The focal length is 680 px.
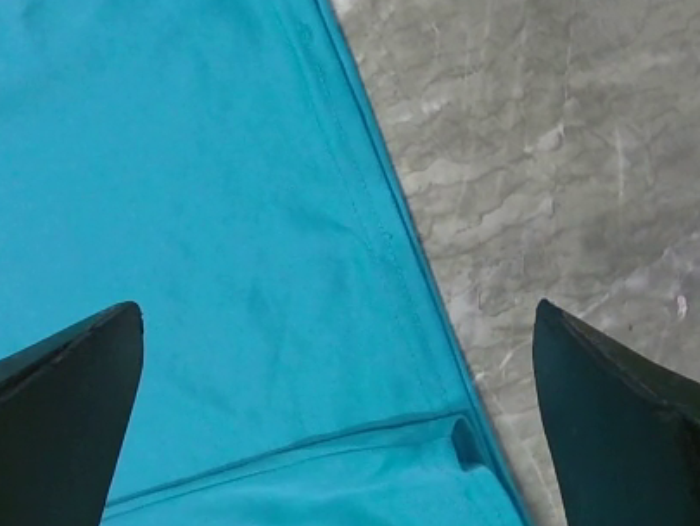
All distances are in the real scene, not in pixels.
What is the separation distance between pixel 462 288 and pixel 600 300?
0.06 metres

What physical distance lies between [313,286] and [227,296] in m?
0.04

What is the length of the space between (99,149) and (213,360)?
4.12 inches

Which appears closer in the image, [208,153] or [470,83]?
[470,83]

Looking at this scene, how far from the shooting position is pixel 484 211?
0.898 feet

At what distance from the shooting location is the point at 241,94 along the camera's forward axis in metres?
0.28

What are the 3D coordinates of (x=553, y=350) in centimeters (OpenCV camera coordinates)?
(4.0, 1.7, 13.2)

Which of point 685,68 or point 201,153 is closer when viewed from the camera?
point 685,68

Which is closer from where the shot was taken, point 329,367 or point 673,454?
point 673,454

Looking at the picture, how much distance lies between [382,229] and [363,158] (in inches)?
1.18

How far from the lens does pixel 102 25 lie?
28.7cm

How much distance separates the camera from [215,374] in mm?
302

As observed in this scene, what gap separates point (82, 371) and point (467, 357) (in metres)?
0.19

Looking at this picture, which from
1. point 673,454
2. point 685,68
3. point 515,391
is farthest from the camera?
point 515,391

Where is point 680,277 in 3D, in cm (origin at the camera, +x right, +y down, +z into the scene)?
(13.0, 0.6, 26.5)

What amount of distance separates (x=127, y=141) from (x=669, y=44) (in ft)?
0.73

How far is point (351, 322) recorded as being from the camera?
0.946ft

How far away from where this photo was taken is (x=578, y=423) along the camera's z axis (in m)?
0.12

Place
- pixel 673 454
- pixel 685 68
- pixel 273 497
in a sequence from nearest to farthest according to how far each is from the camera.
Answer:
pixel 673 454 → pixel 685 68 → pixel 273 497

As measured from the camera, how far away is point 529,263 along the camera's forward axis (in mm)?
274

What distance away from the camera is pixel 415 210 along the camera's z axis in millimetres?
278

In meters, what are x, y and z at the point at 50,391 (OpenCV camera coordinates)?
(-0.047, 0.020, 0.107)

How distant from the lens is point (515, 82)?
26.4cm
